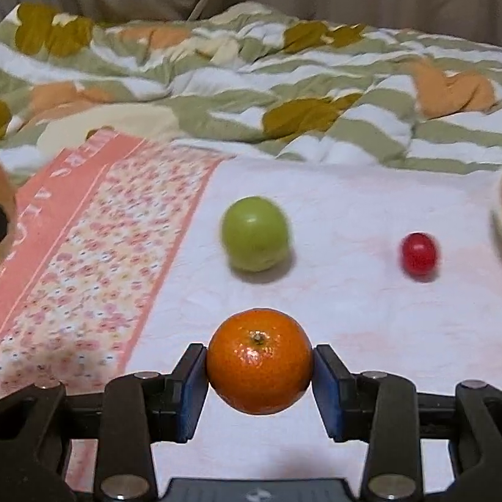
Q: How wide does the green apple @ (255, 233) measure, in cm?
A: I'd say 5 cm.
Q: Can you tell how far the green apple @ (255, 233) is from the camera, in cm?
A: That's 32 cm.
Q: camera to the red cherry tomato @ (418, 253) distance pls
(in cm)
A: About 32 cm.
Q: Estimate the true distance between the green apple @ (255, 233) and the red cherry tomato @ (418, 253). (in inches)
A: They're about 5 in apart.
